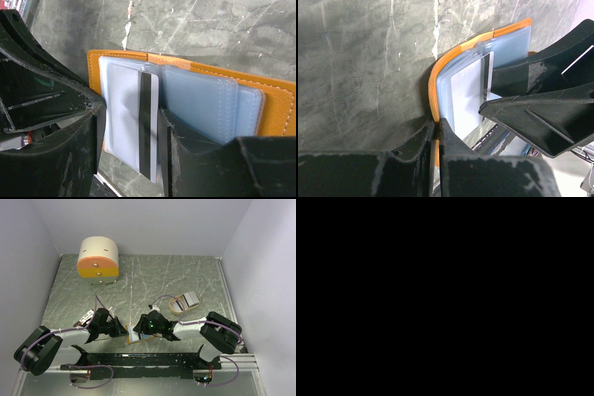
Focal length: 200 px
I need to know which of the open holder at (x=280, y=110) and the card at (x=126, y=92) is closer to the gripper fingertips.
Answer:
the card
